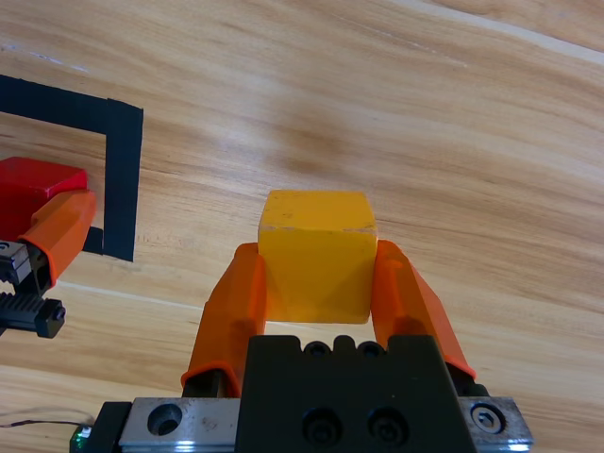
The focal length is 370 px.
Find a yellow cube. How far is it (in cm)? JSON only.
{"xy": [317, 236], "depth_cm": 12.5}
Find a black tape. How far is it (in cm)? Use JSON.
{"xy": [114, 118], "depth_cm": 20.7}
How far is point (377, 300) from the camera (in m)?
0.13
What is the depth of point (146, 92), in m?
0.20
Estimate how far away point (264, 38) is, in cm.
19.1
